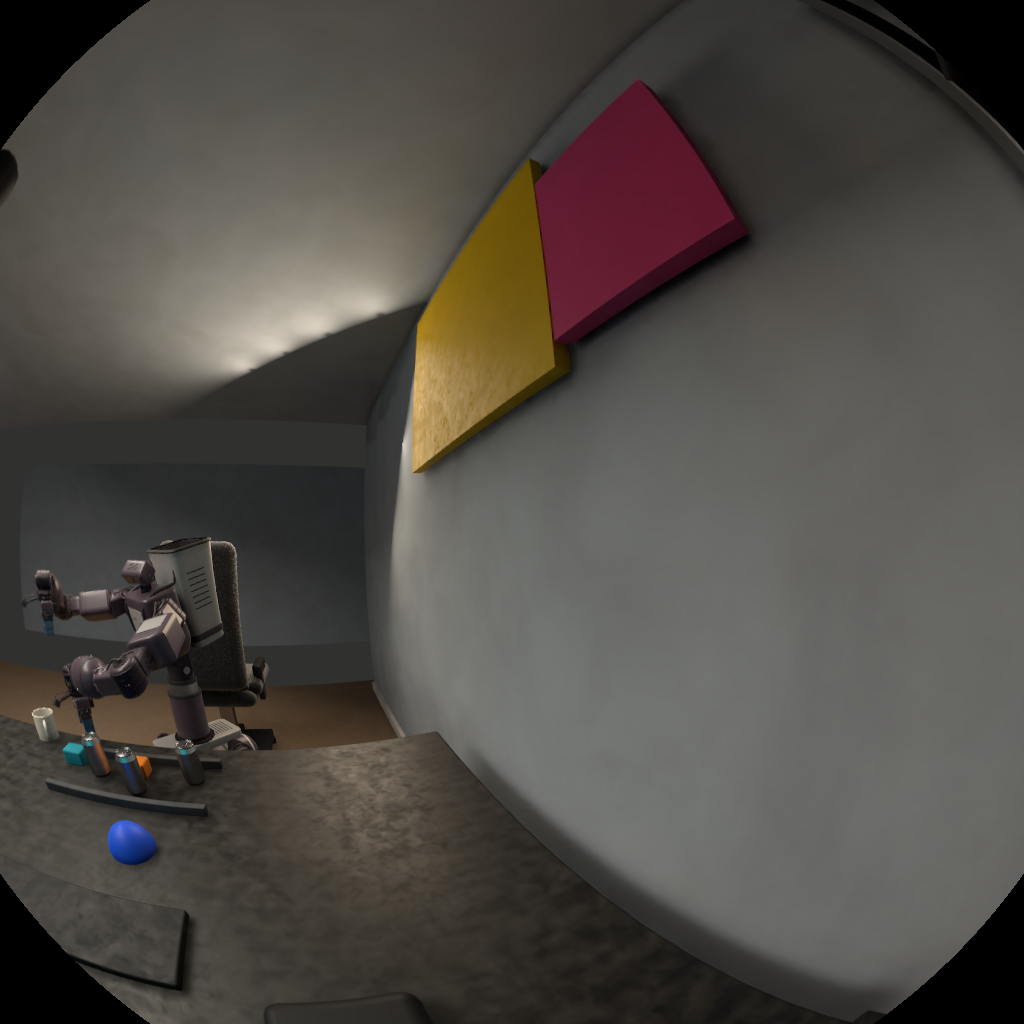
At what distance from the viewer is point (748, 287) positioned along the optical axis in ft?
1.285

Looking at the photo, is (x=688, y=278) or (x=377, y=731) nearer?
(x=688, y=278)

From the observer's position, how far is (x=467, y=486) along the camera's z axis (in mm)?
1229

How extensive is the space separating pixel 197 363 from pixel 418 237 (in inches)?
75.69

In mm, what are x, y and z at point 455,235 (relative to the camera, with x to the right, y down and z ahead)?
(-244, -1196, 1319)

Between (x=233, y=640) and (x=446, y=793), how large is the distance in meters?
1.586

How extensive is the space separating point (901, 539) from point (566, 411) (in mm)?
650

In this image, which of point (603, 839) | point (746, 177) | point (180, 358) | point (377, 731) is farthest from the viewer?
point (377, 731)

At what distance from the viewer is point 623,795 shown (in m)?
0.573

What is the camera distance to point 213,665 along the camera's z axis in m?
1.499

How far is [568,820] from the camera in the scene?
708mm

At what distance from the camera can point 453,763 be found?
925 millimetres

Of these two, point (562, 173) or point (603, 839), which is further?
point (562, 173)

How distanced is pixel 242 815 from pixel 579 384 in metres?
1.260

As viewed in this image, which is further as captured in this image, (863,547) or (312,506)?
(312,506)

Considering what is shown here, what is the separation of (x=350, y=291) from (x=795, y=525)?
206.5cm

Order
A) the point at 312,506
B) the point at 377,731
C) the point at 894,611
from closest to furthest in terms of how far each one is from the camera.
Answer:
the point at 894,611, the point at 377,731, the point at 312,506

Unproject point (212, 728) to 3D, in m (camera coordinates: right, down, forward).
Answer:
(-1.334, 0.964, 1.109)

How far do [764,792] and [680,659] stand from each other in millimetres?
256

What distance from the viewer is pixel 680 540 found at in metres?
0.525

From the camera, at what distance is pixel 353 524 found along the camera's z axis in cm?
551.8

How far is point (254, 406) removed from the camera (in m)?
2.796

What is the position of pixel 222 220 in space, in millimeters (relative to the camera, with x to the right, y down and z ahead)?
(-1189, -1198, 887)
